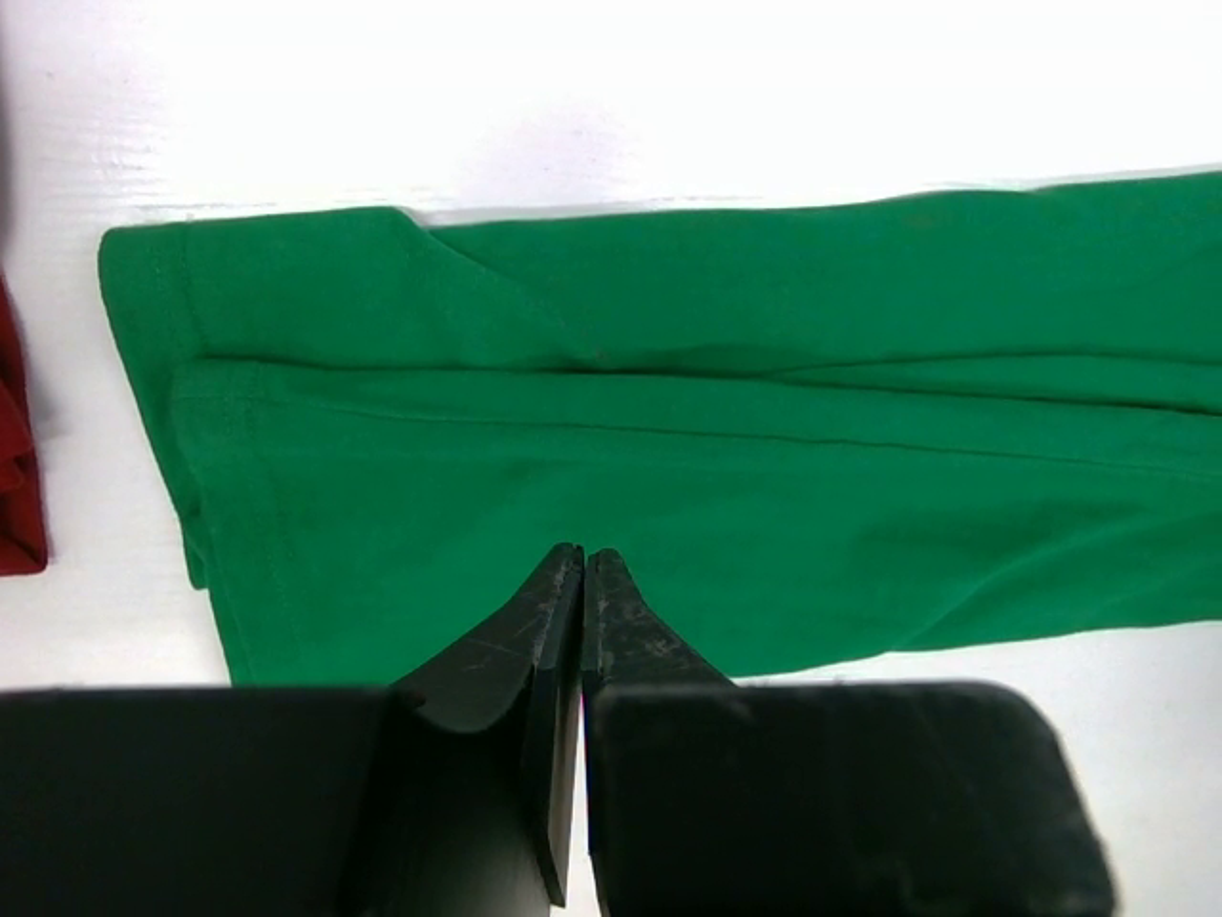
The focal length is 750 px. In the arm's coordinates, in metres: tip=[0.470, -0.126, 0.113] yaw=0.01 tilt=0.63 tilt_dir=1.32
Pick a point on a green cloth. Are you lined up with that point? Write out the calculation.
Green cloth: pixel (854, 430)
Where the gripper would land, going straight down: (546, 445)
Error right in the picture ≈ 0.101 m
Error up in the picture ≈ 0.001 m
Picture right, in the arm's axes = (cos(yaw), sin(yaw)) = (cos(0.01), sin(0.01)) = (1.000, 0.010)
Picture up, in the arm's axes = (-sin(yaw), cos(yaw)) = (-0.010, 1.000)
Move = error right × picture right + error up × picture up = 0.101 × (1.000, 0.010) + 0.001 × (-0.010, 1.000) = (0.101, 0.002) m
New position = tip + move = (0.470, -0.126) + (0.101, 0.002) = (0.571, -0.124) m
Length of the move = √(0.101² + 0.002²) = 0.101 m
Lined up (within 0.02 m)? 0.101 ≥ 0.02, so no
